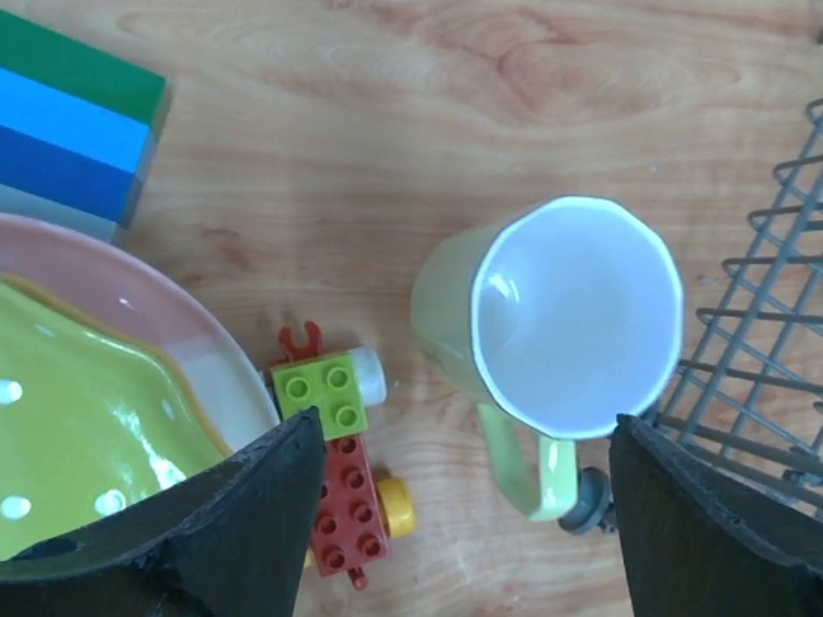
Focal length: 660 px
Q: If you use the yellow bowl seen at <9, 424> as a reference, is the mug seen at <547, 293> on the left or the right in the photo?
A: right
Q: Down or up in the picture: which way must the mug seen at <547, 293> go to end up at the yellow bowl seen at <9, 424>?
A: down
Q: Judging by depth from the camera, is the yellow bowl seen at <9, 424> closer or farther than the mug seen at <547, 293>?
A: closer
